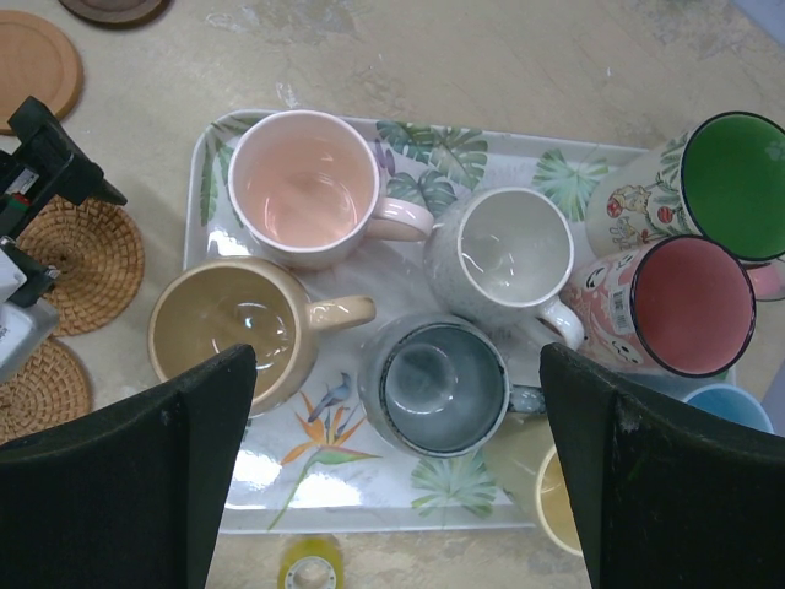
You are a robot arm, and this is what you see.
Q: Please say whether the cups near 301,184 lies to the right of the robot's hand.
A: no
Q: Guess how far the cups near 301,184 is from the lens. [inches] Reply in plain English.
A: I'd estimate 14.0 inches.
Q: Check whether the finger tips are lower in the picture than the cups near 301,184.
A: Yes.
